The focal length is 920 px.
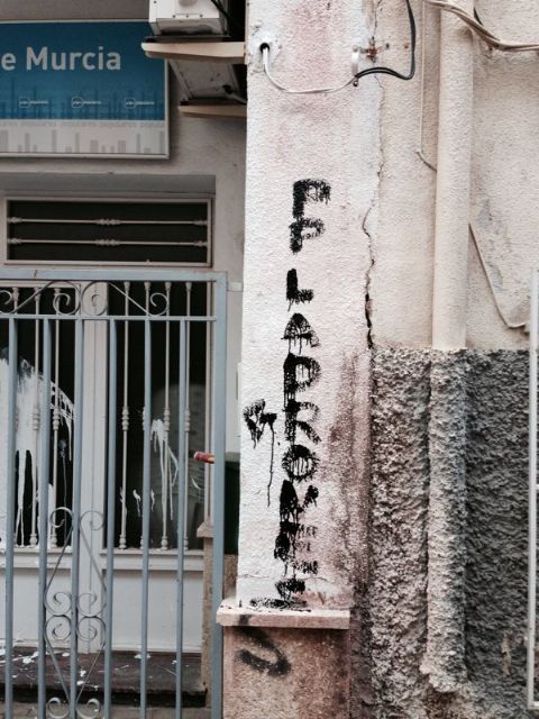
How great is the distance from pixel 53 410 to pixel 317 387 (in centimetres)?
259

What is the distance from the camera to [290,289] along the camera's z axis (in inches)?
151

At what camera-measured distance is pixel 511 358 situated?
382cm

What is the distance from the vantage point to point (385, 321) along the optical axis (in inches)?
151

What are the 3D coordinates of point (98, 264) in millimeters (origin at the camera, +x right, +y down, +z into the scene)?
(-1102, -611, 5938)

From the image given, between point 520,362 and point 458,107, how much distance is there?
107 centimetres

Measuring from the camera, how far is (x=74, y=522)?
4.02m

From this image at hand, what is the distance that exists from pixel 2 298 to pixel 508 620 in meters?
3.76

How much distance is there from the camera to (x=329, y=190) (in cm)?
384

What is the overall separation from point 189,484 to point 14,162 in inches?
89.8

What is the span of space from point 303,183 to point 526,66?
105cm

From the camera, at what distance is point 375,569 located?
3818mm

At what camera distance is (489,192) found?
3859 millimetres

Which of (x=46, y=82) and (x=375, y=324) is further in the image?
(x=46, y=82)

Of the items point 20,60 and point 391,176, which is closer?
point 391,176

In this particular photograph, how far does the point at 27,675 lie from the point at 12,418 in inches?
78.1

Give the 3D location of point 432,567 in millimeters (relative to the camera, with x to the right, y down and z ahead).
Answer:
(660, 842, 3727)

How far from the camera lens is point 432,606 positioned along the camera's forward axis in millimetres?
3723

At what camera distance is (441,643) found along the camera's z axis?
12.1 feet

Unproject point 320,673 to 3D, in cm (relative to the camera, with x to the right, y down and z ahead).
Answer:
(21, 128, 376)

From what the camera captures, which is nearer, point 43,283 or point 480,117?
point 480,117
